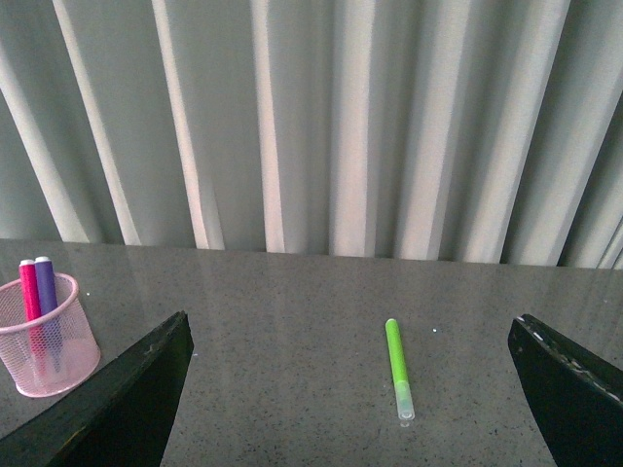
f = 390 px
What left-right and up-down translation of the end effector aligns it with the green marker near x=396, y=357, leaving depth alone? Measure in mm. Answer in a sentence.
86 millimeters right and 264 millimeters down should do it.
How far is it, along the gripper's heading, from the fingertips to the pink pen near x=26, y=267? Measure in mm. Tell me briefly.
Roughly 248 millimeters ahead of the tips.
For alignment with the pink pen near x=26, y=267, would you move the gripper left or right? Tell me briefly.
Left, judging by the image.
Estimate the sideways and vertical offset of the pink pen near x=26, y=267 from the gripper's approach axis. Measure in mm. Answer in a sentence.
To center the pink pen near x=26, y=267 on the tool axis, the gripper moves 300 millimeters left and 152 millimeters down.
